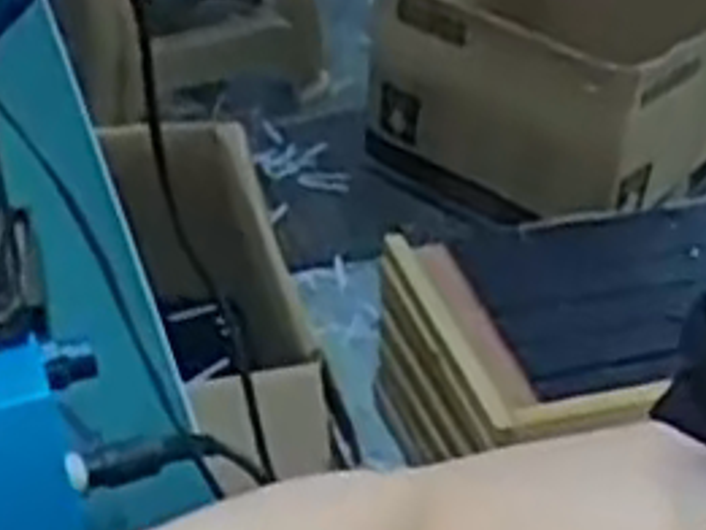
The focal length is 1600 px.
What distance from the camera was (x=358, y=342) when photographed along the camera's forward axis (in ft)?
5.814

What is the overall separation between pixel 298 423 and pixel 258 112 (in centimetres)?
84.0

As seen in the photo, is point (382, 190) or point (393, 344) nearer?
point (393, 344)

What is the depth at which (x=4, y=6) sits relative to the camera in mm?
611

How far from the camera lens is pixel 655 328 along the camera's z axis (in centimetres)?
145.8

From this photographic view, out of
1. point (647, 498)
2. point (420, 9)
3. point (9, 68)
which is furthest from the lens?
point (420, 9)

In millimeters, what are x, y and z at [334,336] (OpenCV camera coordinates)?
(-21, 81, 1795)

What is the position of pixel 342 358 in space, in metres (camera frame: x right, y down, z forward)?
(-0.012, 0.104, 1.776)

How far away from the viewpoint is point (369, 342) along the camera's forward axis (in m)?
1.757

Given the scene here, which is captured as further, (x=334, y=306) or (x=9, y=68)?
(x=334, y=306)

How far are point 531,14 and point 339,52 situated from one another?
0.434 metres

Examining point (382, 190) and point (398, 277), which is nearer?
point (398, 277)

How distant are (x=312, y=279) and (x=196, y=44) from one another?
1.411ft

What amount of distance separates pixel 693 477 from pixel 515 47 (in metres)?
1.244

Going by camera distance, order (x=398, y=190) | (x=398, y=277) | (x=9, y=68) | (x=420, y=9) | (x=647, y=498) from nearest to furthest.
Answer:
(x=647, y=498) < (x=9, y=68) < (x=398, y=277) < (x=420, y=9) < (x=398, y=190)

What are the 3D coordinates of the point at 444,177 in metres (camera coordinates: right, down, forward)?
(0.109, -0.105, 1.921)

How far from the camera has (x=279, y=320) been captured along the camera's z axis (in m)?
1.575

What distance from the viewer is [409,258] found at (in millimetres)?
1540

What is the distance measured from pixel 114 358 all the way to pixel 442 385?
0.711 m

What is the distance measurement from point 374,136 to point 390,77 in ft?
0.346

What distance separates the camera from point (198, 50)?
6.986 feet

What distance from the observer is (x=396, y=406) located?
1635 mm

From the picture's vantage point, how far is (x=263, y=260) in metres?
1.548
